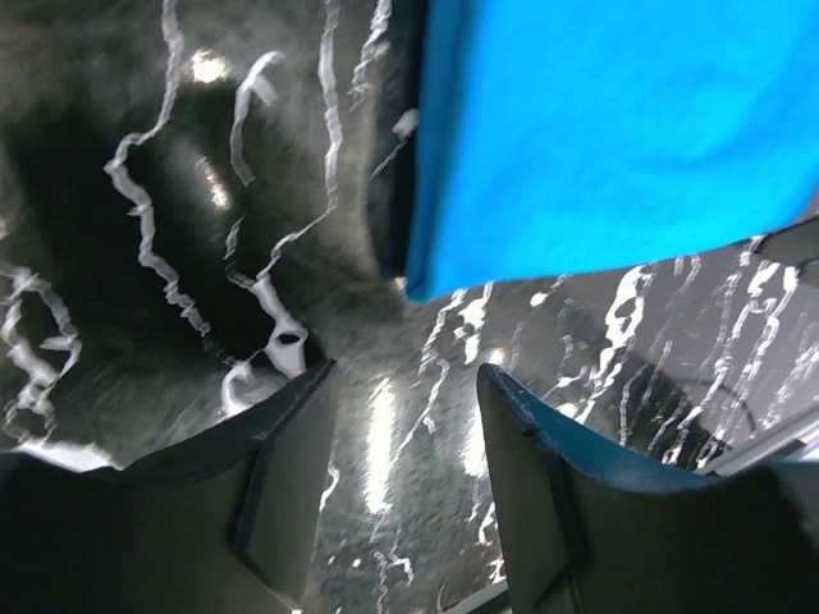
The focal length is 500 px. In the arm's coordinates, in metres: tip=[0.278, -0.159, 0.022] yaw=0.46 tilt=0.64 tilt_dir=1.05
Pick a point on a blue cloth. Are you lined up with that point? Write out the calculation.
Blue cloth: at (598, 134)
Where the gripper would land if it went straight down: (381, 352)
Error right in the image ≈ 0.060 m
Error up in the image ≈ 0.065 m
Image right, in the arm's axes = (cos(yaw), sin(yaw)) = (cos(0.46), sin(0.46)) = (0.896, 0.444)
Image up, in the arm's axes = (-sin(yaw), cos(yaw)) = (-0.444, 0.896)
Move = error right × image right + error up × image up = 0.060 × (0.896, 0.444) + 0.065 × (-0.444, 0.896) = (0.025, 0.085) m
New position = tip + move = (0.278, -0.159) + (0.025, 0.085) = (0.303, -0.074) m
Distance to move = √(0.025² + 0.085²) = 0.089 m
Lined up (within 0.02 m)? 0.089 ≥ 0.02, so no
